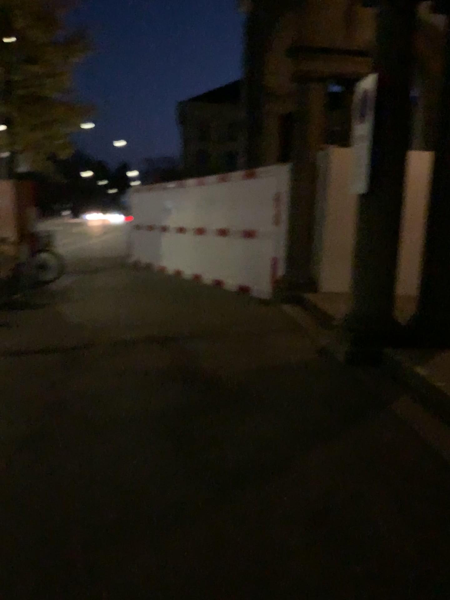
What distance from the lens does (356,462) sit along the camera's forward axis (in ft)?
9.31

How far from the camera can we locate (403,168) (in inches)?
180

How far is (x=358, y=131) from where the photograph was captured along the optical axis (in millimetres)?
4516

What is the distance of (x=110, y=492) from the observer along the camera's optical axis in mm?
2477

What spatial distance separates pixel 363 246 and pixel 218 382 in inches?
71.9

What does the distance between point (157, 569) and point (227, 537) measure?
1.13 ft

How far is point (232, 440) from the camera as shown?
3.08 metres

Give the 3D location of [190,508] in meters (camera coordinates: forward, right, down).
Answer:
(2.35, -0.16, 1.00)

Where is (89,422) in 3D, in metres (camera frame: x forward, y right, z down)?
(3.34, -0.89, 0.85)

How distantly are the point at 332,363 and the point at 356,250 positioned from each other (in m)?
1.06

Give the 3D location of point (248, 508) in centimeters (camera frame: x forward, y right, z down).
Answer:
(236, 11, 100)

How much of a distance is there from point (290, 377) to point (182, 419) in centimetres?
124

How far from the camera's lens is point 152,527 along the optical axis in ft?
7.21

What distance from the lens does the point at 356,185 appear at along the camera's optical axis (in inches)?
181

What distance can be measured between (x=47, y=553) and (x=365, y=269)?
3.54m

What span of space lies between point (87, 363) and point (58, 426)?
1411mm

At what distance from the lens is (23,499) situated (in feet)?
7.91

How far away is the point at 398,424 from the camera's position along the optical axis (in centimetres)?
336
